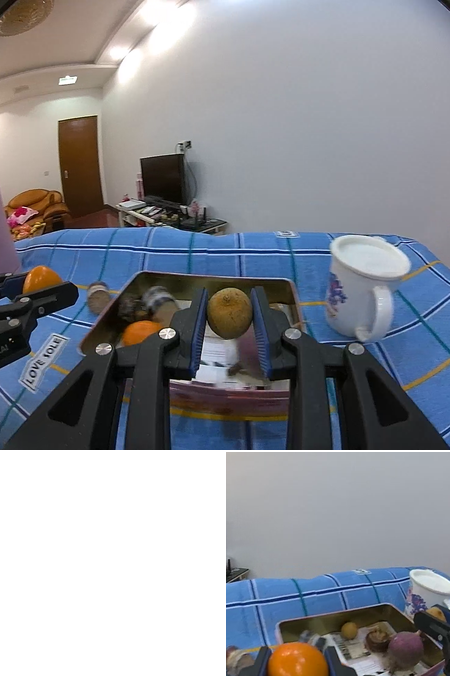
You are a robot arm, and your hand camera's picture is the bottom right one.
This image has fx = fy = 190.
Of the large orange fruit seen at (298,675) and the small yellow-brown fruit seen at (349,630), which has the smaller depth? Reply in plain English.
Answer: Comparing how far the large orange fruit seen at (298,675) and the small yellow-brown fruit seen at (349,630) are from the camera, the nearer is the large orange fruit.
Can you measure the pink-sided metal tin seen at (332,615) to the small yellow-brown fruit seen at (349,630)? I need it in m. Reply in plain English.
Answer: The Euclidean distance from the pink-sided metal tin seen at (332,615) to the small yellow-brown fruit seen at (349,630) measures 0.036 meters.
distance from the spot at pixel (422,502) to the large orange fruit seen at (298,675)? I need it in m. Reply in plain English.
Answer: The large orange fruit seen at (298,675) lies at a distance from the spot at pixel (422,502) of about 1.265 meters.
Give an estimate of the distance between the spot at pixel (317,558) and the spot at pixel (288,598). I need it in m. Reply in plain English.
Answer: The direct distance between the spot at pixel (317,558) and the spot at pixel (288,598) works out to 1.047 meters.
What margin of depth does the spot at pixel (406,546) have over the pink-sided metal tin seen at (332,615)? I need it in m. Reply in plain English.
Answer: Relative to the pink-sided metal tin seen at (332,615), the spot at pixel (406,546) is further back by 0.927 meters.
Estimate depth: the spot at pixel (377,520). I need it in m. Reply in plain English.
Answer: The scene depth at the spot at pixel (377,520) is 1.191 meters.
